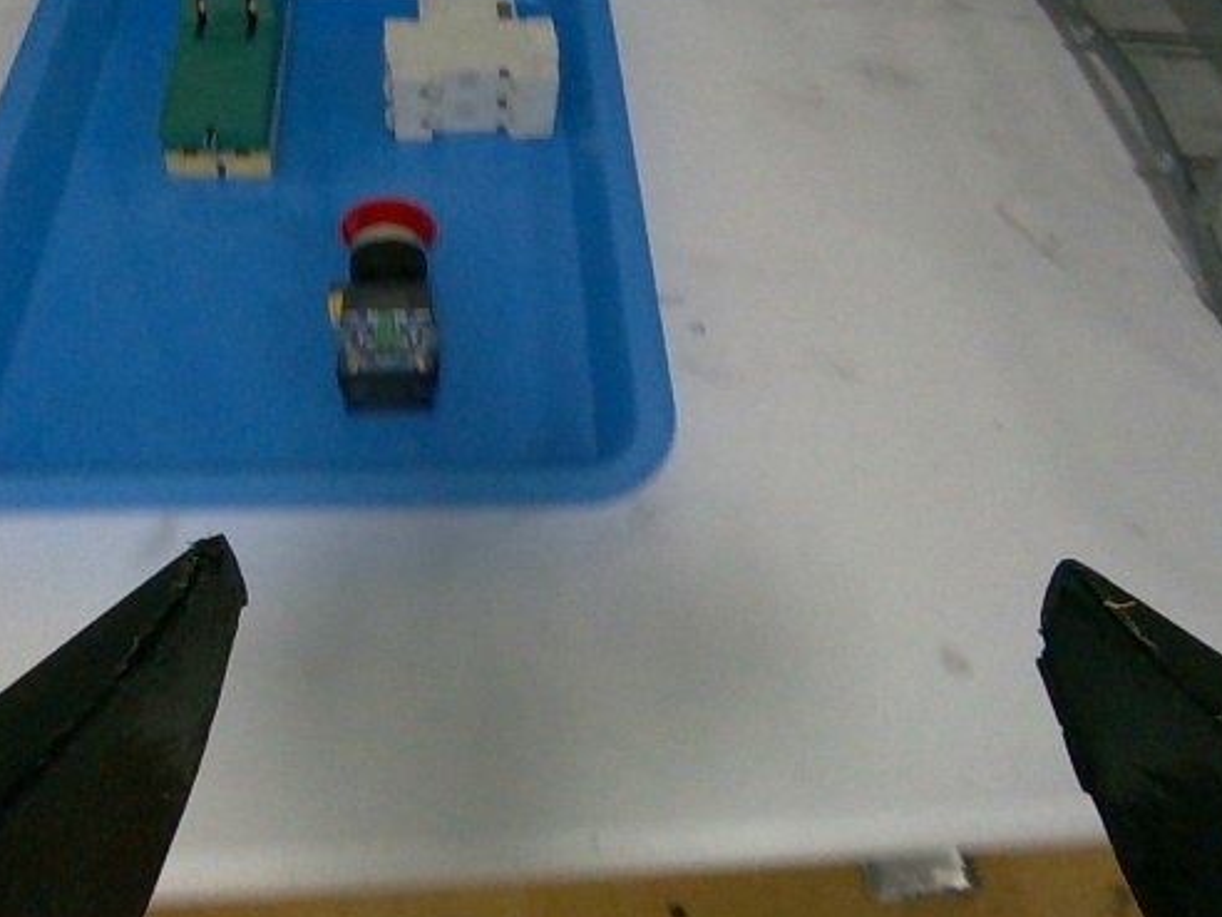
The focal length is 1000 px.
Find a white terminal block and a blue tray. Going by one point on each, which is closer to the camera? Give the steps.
White terminal block: pixel (473, 68), depth ≈ 42.8 cm
Blue tray: pixel (120, 341), depth ≈ 37.6 cm
Comparison: 37.6 < 42.8
Closer: blue tray
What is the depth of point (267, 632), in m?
0.320
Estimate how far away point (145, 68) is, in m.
0.463
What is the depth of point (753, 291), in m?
0.423
